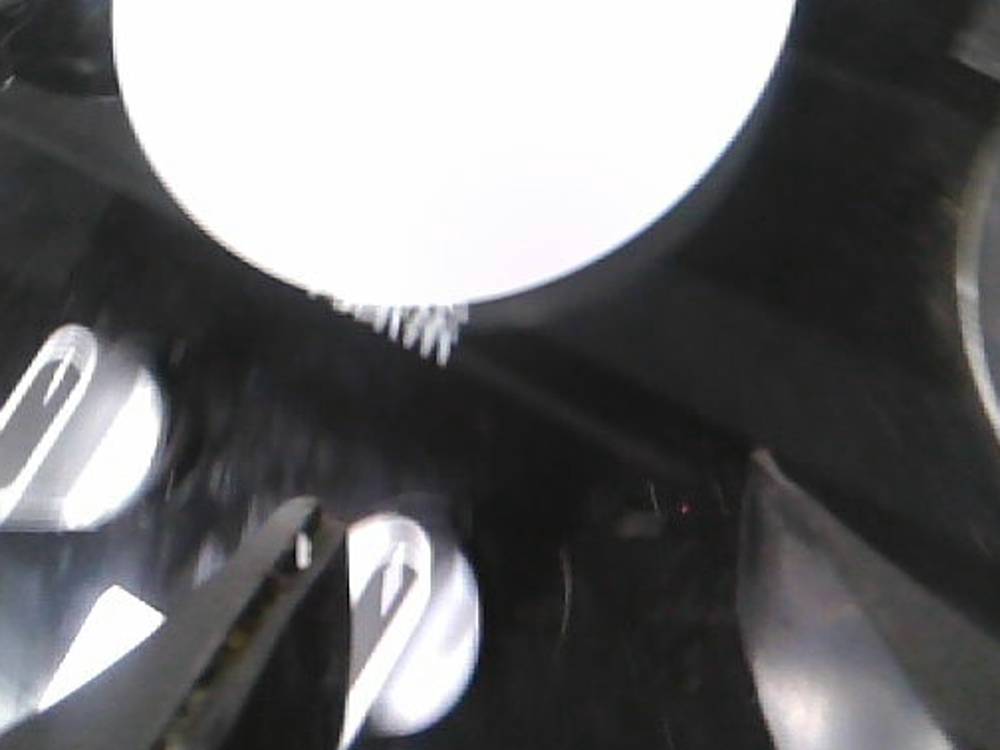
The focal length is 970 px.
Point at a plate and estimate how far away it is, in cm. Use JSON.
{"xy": [459, 52], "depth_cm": 26.6}
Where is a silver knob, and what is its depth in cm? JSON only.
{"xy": [399, 620], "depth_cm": 20.5}
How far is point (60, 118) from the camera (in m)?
0.289
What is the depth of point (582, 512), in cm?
24.0
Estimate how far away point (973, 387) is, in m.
0.229
